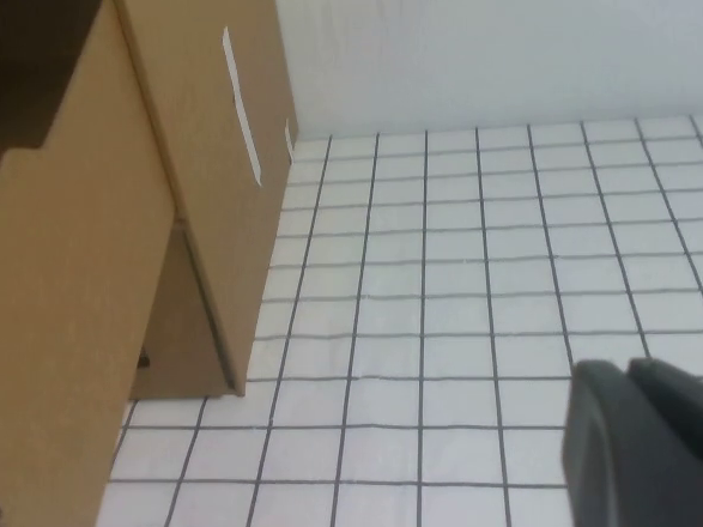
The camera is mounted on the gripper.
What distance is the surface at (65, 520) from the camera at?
25.9 cm
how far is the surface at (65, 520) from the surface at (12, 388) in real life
6.0 cm
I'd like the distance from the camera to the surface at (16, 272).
23.5 cm
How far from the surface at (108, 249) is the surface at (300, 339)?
22.5 cm
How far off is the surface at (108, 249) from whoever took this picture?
30.4 cm
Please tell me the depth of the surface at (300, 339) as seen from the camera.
51.1 cm
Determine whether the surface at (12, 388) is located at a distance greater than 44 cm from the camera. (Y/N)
N
